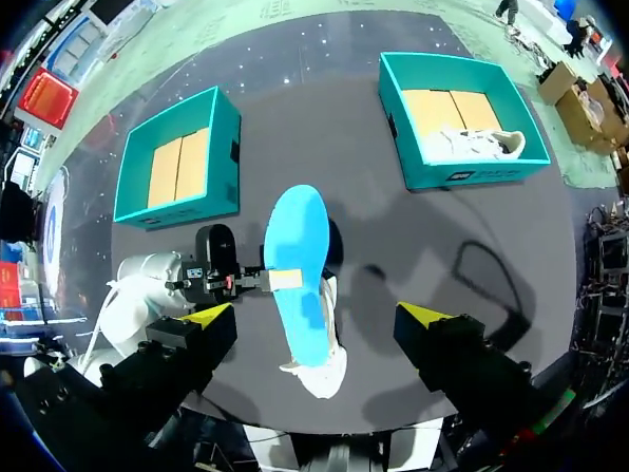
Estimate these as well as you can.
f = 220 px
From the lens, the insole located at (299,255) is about 285mm away.
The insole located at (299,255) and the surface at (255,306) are 278mm apart.
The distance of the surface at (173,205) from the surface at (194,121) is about 303mm.
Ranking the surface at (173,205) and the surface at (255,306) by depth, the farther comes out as the surface at (255,306).
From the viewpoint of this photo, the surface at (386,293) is 448mm away.
